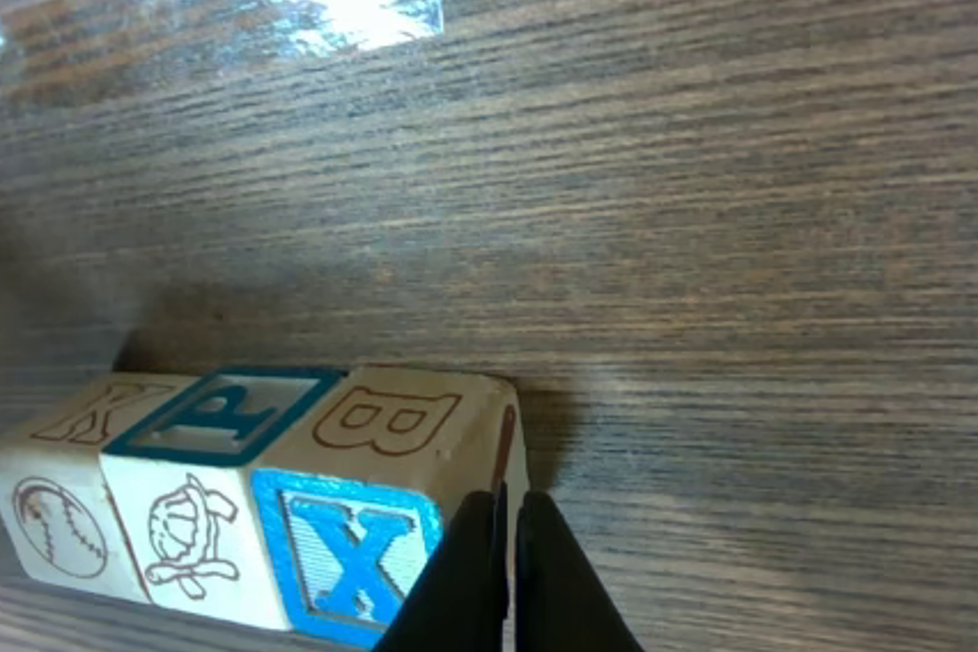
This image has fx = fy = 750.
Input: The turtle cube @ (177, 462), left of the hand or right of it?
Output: Left
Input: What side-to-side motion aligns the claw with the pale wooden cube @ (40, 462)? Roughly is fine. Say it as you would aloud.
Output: Left: eight centimetres
